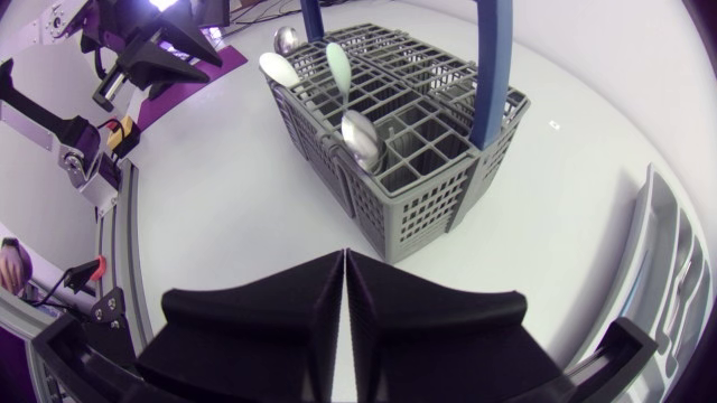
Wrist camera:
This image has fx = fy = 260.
Input: Which of the white spoon @ [281, 69] or the point at [296, 175] is the shorter distance from the camera?
Output: the white spoon @ [281, 69]
Input: Which one's nearer, the point at [290, 184] or the point at [347, 359]?
Output: the point at [347, 359]
Input: Compare the depth of the point at [454, 175] and the point at [364, 18]. Which is farther?
Output: the point at [364, 18]
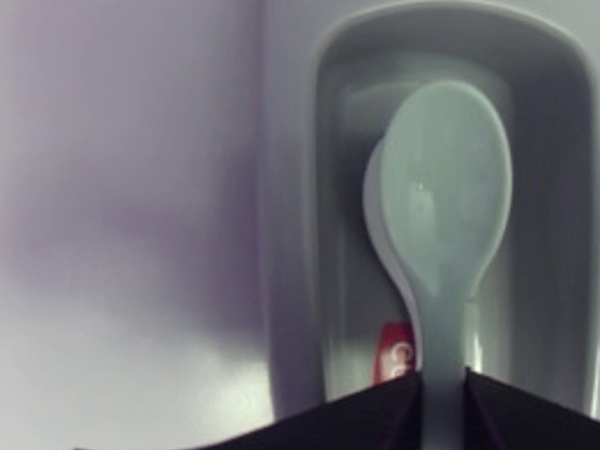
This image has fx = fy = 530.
Input: Which one's nearer, the organizer @ [298, 204] or the point at [183, 1]?
Output: the organizer @ [298, 204]
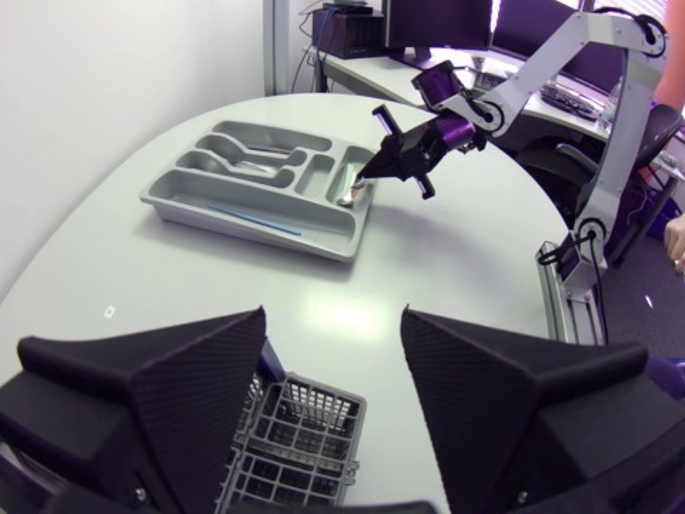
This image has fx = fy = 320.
Input: Which one's nearer, the basket @ [306, 429] or the point at [440, 157]?
Output: the basket @ [306, 429]
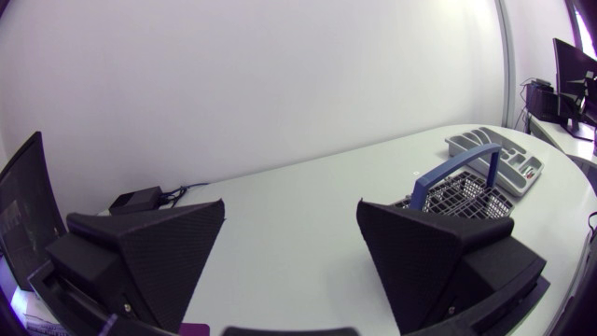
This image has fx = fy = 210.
Input: Which one's nearer, the basket @ [458, 190] or the point at [169, 174]?
Output: the basket @ [458, 190]
